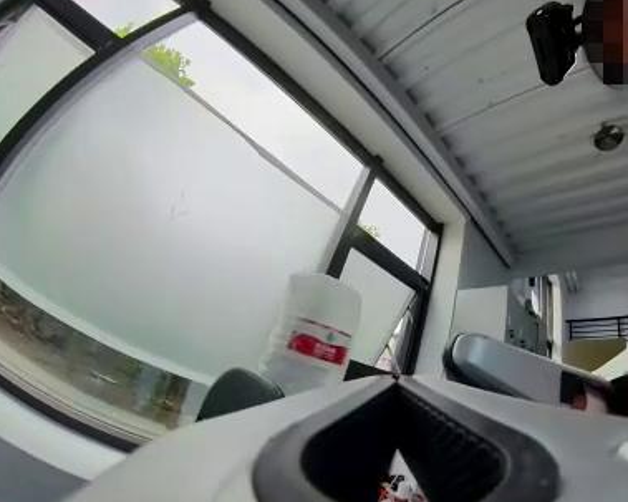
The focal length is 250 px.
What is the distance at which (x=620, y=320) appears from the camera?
10.231 ft

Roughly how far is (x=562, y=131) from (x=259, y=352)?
233.7 cm

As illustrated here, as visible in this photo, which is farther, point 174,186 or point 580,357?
point 580,357

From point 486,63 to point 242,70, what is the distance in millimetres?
1495

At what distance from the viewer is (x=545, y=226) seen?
5.767ft

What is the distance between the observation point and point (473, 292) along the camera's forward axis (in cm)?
146.7

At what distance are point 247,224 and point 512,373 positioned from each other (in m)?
1.313

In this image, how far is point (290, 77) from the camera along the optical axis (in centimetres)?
150.6

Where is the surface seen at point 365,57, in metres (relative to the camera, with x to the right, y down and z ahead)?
(0.246, -1.227, 1.330)

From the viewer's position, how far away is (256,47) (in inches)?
55.48

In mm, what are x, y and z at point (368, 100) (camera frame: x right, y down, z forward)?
(299, -969, 1434)

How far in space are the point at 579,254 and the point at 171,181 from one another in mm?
3276

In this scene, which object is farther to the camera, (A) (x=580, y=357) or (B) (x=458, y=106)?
(A) (x=580, y=357)

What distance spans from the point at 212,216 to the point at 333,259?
66.3 cm

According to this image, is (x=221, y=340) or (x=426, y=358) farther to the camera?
(x=426, y=358)

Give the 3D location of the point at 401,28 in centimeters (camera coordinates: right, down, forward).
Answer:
(42.6, -135.2, 114.6)

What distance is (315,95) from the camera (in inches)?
61.09

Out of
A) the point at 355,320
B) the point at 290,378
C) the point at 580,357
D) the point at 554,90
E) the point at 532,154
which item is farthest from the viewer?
the point at 580,357

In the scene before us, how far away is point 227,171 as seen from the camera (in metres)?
1.305

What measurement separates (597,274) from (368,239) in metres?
7.728

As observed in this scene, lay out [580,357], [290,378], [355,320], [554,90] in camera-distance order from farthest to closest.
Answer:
1. [580,357]
2. [554,90]
3. [355,320]
4. [290,378]

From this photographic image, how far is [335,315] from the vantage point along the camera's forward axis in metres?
0.718

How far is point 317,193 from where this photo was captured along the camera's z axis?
154.5 centimetres
